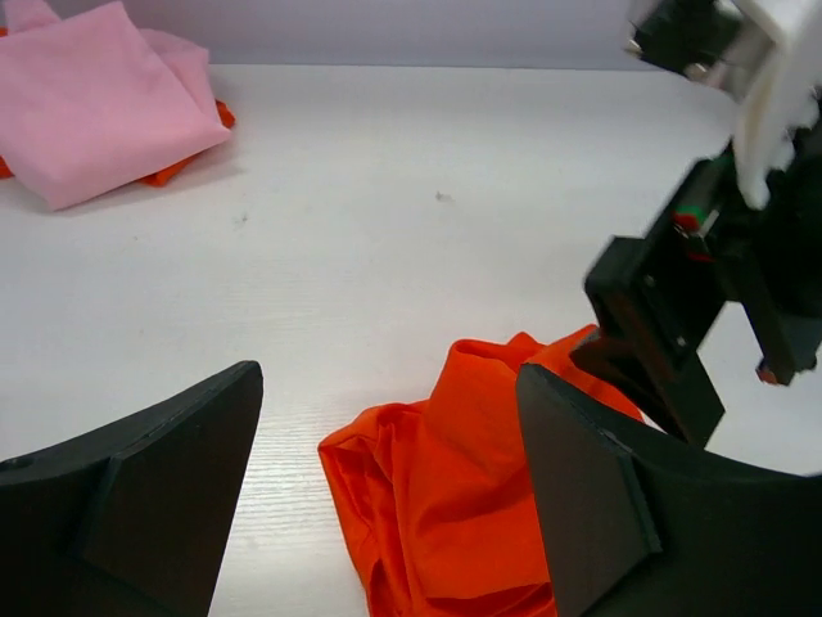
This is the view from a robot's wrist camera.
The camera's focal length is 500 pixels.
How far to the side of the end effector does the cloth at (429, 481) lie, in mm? right 19 millimetres
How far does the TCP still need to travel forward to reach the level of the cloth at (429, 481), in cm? 2.6 centimetres
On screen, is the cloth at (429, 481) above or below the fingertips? below
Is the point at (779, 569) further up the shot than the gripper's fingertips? no
